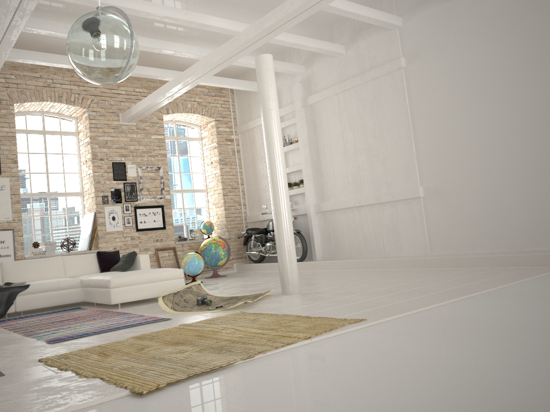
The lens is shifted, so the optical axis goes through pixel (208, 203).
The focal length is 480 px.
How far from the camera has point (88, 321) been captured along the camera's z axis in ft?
17.9

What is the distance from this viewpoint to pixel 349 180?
9.23 meters

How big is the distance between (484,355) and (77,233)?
860cm

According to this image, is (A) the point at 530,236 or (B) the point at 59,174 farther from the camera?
(B) the point at 59,174

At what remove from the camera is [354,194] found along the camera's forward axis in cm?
916

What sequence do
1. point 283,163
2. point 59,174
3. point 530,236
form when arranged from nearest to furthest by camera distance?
point 283,163
point 530,236
point 59,174

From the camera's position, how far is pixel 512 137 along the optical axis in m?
6.86

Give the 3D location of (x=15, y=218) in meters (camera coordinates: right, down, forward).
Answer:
(-3.54, 0.28, 8.75)

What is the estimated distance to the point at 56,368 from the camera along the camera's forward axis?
325 centimetres

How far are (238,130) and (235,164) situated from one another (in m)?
0.87

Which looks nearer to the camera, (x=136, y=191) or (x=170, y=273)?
(x=170, y=273)

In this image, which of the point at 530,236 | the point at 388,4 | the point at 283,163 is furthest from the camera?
the point at 388,4

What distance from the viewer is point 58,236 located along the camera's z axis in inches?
388

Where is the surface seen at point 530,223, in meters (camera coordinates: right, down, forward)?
(4.51, 0.29, 6.71)

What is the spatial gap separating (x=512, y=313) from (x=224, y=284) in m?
5.28

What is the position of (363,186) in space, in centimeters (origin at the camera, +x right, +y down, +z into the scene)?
(290, -32, 898)

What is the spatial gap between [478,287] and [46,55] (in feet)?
23.9

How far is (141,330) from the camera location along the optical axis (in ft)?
14.6

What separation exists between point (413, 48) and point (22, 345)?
7.45 metres

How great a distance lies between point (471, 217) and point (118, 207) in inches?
253

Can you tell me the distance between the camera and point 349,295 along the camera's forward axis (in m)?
5.34

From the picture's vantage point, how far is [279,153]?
20.0ft

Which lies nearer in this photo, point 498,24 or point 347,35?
point 498,24
